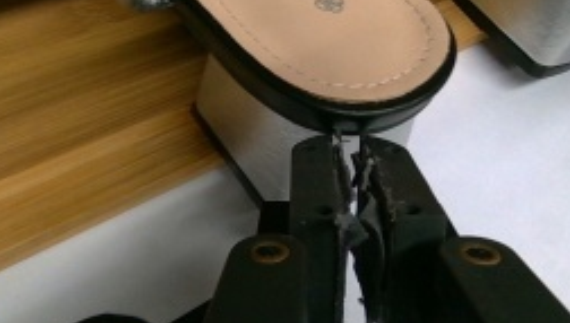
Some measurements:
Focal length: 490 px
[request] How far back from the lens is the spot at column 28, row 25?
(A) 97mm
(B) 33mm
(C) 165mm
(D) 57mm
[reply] C
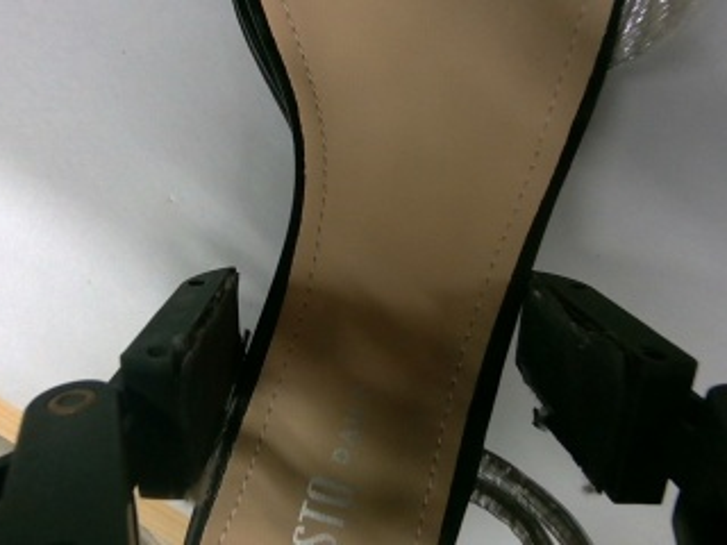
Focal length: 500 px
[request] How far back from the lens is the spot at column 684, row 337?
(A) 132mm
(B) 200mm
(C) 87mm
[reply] A
